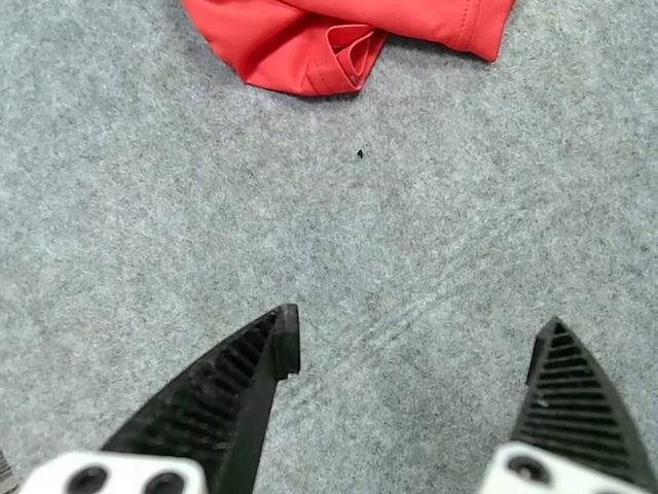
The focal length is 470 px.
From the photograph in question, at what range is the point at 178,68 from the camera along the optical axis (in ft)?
0.98

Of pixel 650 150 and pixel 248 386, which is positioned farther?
pixel 650 150

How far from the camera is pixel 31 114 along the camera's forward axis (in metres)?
0.30

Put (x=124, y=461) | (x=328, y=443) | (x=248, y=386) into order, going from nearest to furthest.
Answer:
1. (x=124, y=461)
2. (x=248, y=386)
3. (x=328, y=443)

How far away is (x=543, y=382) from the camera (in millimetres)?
99

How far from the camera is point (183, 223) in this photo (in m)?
0.28

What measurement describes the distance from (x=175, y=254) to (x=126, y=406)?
0.288 feet

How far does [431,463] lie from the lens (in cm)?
25.2

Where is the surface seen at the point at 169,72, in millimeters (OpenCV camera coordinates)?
(-94, -107, 297)

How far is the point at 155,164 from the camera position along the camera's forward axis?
0.29 m

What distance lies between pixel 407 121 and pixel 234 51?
11.1 centimetres

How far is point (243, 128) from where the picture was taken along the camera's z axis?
290 millimetres

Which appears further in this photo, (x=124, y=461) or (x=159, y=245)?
(x=159, y=245)

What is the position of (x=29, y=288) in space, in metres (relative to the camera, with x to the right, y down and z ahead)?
(-0.169, 0.027, 0.276)

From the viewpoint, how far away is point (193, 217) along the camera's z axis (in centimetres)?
28.1

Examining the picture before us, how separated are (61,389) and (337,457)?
15.8 cm

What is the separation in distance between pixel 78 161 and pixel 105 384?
134 millimetres

